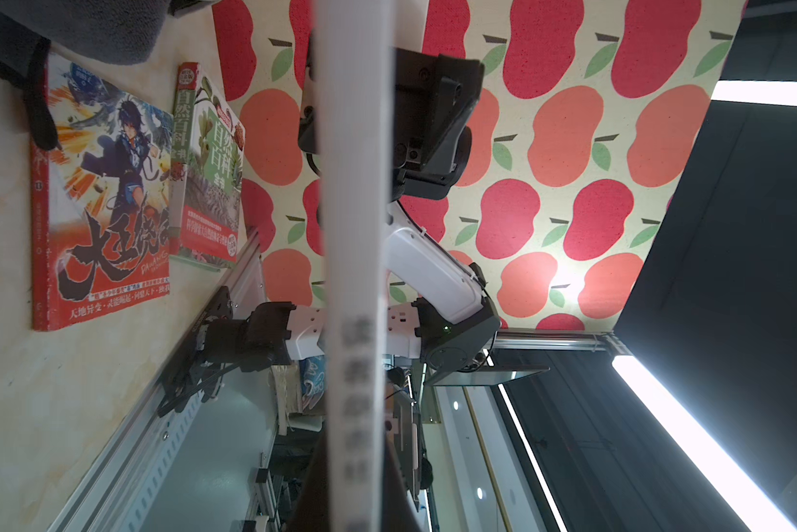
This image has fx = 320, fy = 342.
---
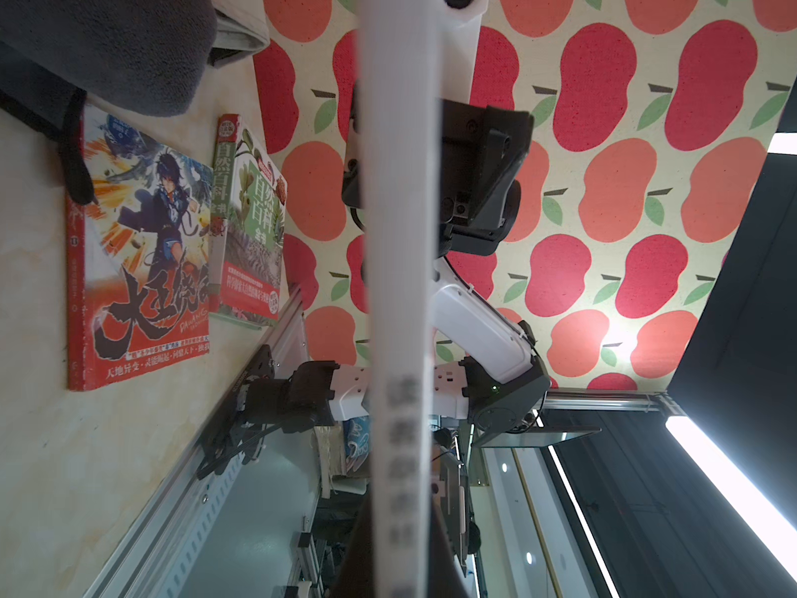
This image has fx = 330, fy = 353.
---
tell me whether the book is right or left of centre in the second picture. left
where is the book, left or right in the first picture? left
